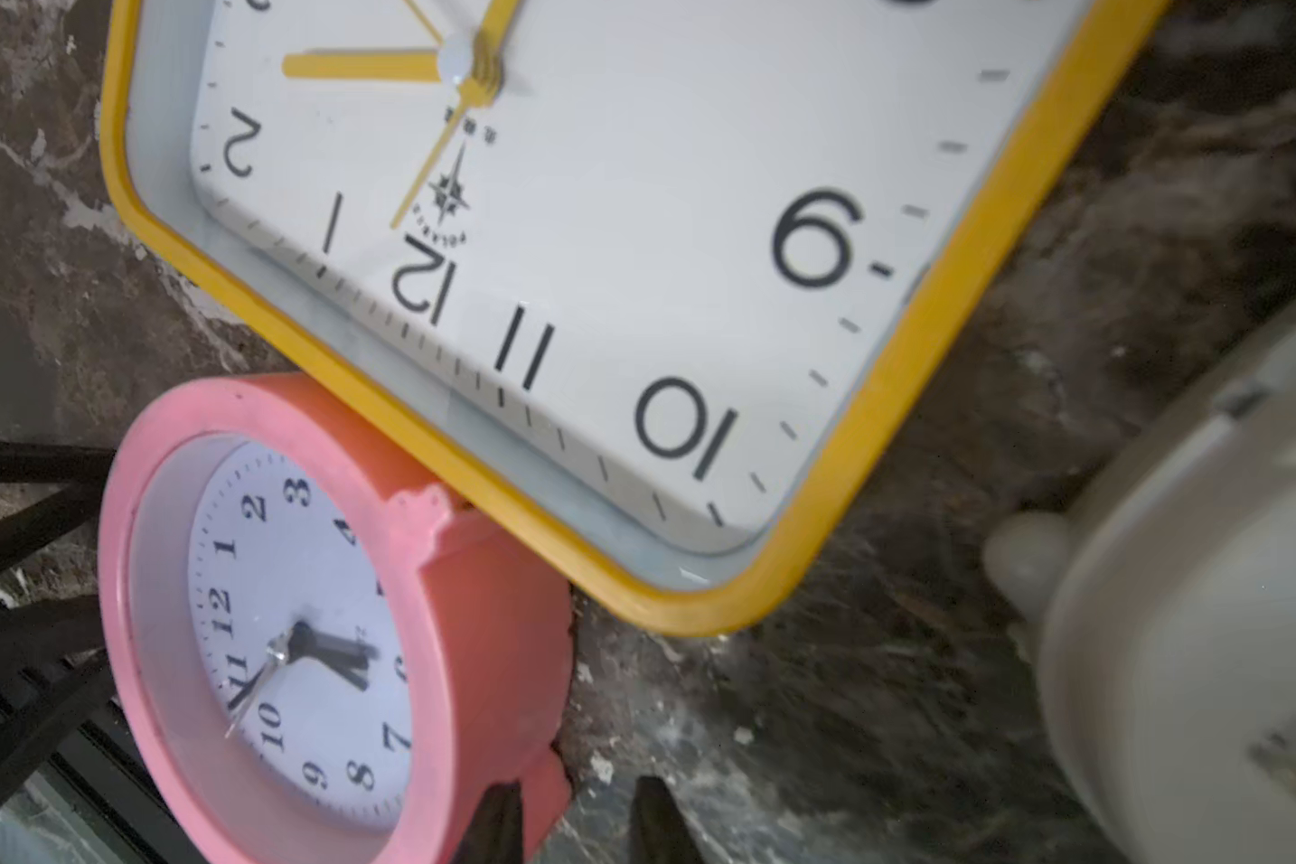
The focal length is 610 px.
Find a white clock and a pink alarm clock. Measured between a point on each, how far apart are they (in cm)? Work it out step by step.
White clock: pixel (615, 193), depth: about 8.4 cm
Pink alarm clock: pixel (338, 634), depth: about 12.5 cm
Offset across the image: about 8.7 cm
Depth offset = 12.5 - 8.4 = 4.1 cm
Total distance = sqrt(offset across the image^2 + depth offset^2) = sqrt(8.7^2 + 4.1^2) = 9.6 cm
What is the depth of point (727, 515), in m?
0.08
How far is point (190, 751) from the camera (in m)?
0.14
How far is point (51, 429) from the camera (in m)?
0.23
